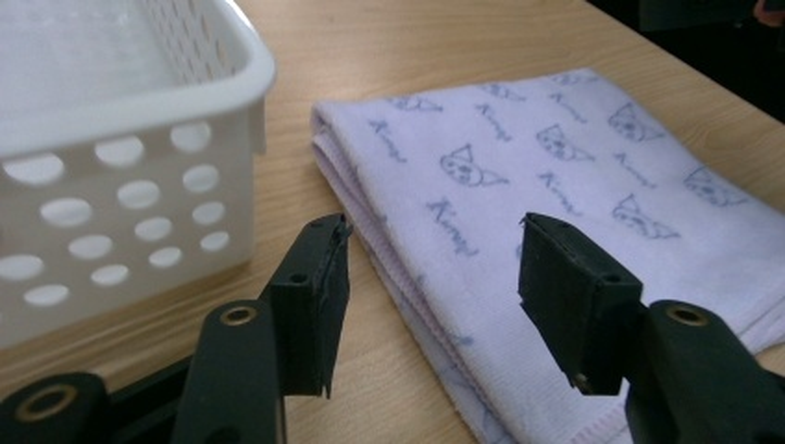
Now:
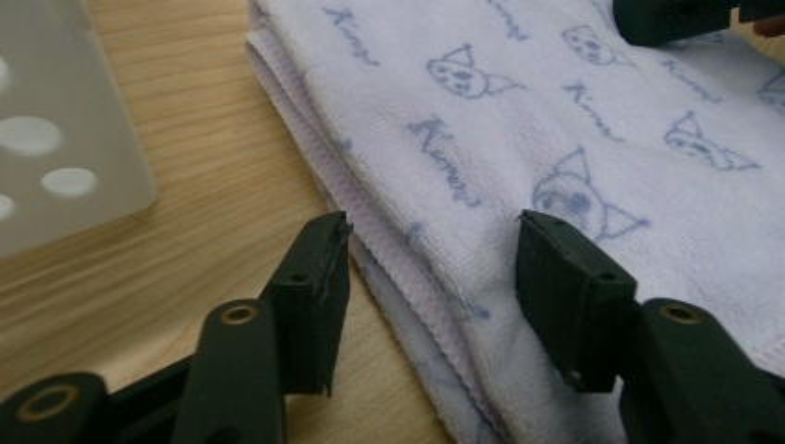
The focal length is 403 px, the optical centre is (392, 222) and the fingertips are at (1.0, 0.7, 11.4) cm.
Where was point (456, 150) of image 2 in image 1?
[459, 221]
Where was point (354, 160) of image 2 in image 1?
[388, 229]
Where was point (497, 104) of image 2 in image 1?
[489, 190]
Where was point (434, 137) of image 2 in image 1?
[444, 213]
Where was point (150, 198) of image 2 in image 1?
[250, 252]
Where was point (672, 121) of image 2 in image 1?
[618, 200]
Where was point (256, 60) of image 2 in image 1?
[318, 155]
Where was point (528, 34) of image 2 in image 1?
[511, 136]
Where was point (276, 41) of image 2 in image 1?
[334, 143]
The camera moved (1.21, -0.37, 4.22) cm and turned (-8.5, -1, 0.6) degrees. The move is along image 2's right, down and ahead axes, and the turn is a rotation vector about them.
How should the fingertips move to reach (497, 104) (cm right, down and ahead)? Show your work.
Match in image 1: (489, 190)
Lens distortion: small
Without the rotation = (489, 190) rotated by (8.5, 1, -0.6) degrees = (498, 127)
Disparity in y = 127 − 104 = 23 px
Pixels from centre = 127 − 222 = -95 px
Depth = (focal length × move down − pixels from centre × move ahead) ÷ disparity = (403 × (-0.37) − (-95) × 4.22) ÷ 23 = (-149.11 − (-400.9)) ÷ 23 = 251.79 ÷ 23 = 10.9 cm
Right of the camera = (x − centre x) × depth ÷ focal length = (497 − 392) × 10.9 ÷ 403 = 2.8 cm
Down from the camera = (y − centre y) × depth ÷ focal length = (104 − 222) × 10.9 ÷ 403 = -3.2 cm
From the fingertips = (right, down, depth) − fingertips = (2.8, -3.2, 10.9) − (1.0, 0.7, 11.4) = (1.8, -3.9, -0.5) cm
Would the fingertips close on that exact spot? no
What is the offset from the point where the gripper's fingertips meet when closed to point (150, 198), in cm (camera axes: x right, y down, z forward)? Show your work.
Match in image 1: (250, 252)
Lens distortion: small
Without the rotation = (250, 252) rotated by (8.5, 1, -0.6) degrees = (258, 194)
Disparity in x = 258 − 150 = 108 px
Pixels from centre = 258 − 392 = -134 px
Depth = (focal length × move right − pixels from centre × move ahead) ÷ disparity = (403 × 1.21 − (-134) × 4.22) ÷ 108 = (487.63 − (-565.48)) ÷ 108 = 1053.11 ÷ 108 = 9.8 cm
Right of the camera = (x − centre x) × depth ÷ focal length = (150 − 392) × 9.8 ÷ 403 = -5.9 cm
Down from the camera = (y − centre y) × depth ÷ focal length = (198 − 222) × 9.8 ÷ 403 = -0.6 cm
From the fingertips = (right, down, depth) − fingertips = (-5.9, -0.6, 9.8) − (1.0, 0.7, 11.4) = (-6.9, -1.3, -1.6) cm
Would the fingertips close on that exact spot? no
